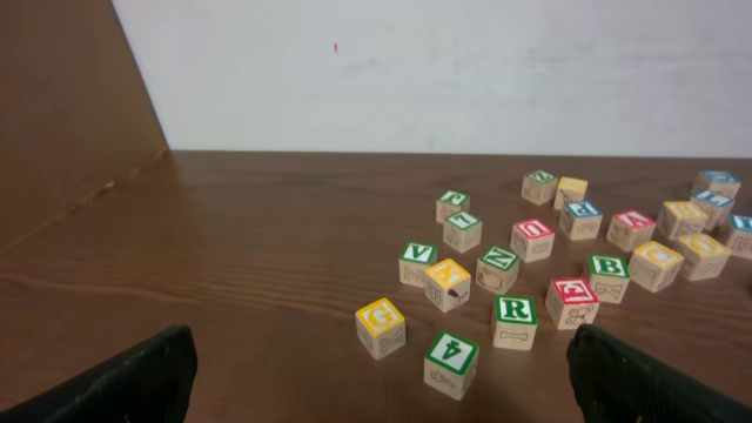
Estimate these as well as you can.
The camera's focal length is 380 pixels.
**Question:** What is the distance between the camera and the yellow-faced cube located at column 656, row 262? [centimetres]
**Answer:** 33.3 cm

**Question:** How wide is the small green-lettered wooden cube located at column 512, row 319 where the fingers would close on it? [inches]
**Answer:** 1.3 in

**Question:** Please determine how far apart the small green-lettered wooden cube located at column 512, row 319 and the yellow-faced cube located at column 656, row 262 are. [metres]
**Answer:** 0.151 m

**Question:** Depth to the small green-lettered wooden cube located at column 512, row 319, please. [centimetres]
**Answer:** 29.3 cm

